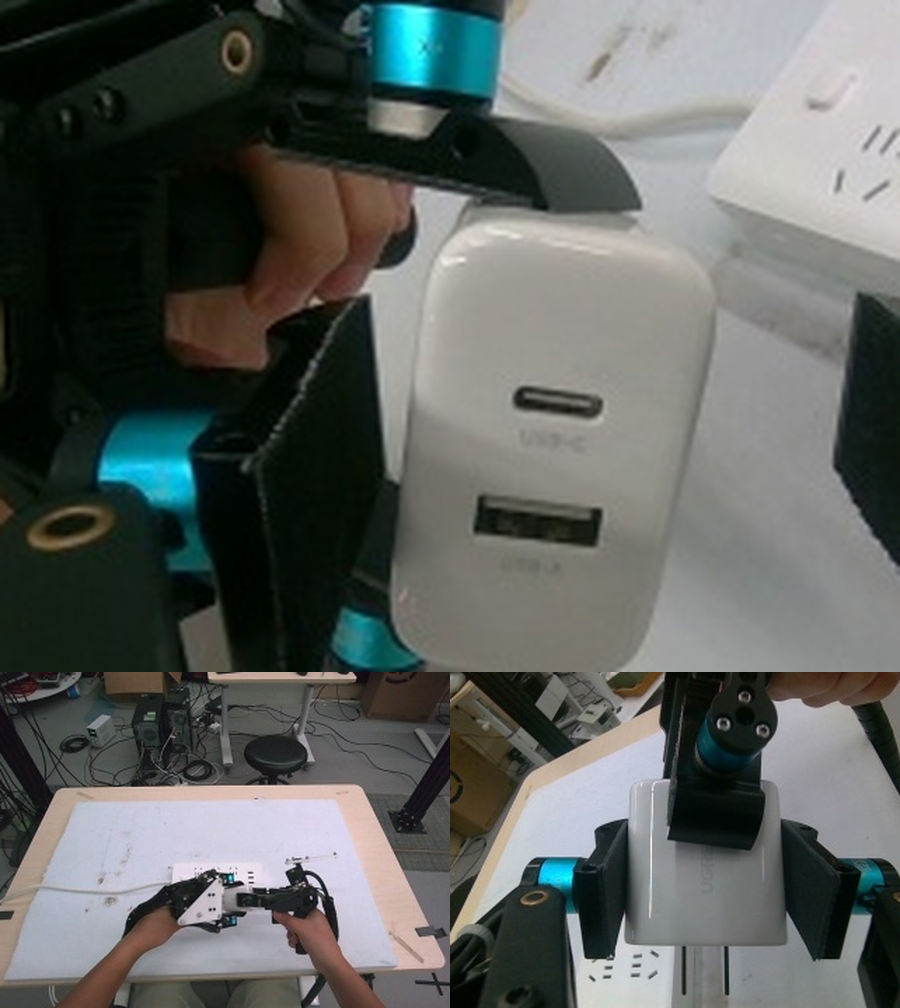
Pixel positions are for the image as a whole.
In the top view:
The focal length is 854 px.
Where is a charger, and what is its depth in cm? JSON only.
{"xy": [557, 443], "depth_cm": 8.2}
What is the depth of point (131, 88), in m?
0.114
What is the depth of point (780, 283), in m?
0.274
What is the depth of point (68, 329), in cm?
13.7
